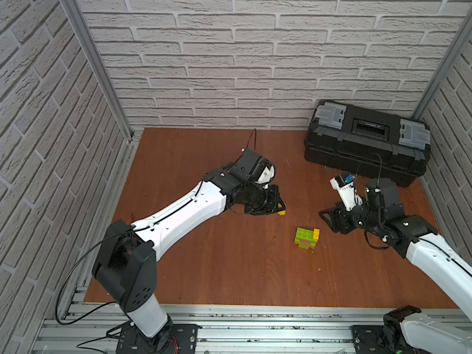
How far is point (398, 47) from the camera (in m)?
0.971
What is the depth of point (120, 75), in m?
1.054
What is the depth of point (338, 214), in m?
0.718
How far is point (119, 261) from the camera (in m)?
0.483
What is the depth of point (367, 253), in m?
0.911
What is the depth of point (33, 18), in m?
0.724
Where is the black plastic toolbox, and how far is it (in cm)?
(338, 134), 99.8 cm
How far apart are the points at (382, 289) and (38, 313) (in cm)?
94.0
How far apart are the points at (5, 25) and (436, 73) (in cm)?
124.8
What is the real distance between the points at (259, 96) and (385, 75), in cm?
47.0
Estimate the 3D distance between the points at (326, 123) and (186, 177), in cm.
54.8
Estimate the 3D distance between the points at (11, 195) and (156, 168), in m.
0.499
